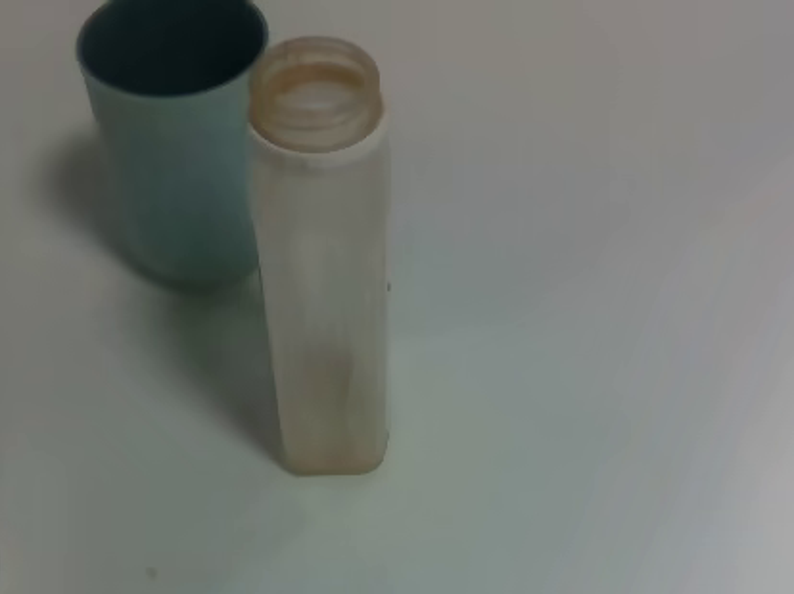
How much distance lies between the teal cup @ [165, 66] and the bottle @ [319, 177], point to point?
17.4 cm.
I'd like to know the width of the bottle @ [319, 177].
3.7 cm.
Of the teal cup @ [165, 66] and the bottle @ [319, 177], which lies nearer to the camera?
The bottle.
